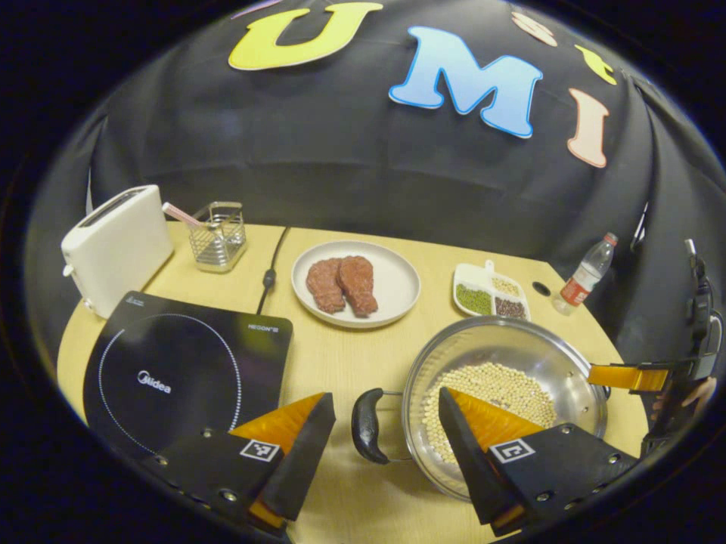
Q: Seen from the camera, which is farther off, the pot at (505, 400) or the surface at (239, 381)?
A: the pot at (505, 400)
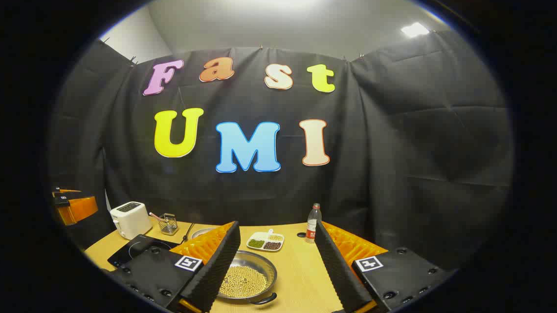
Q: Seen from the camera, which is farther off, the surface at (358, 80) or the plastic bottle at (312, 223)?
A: the surface at (358, 80)
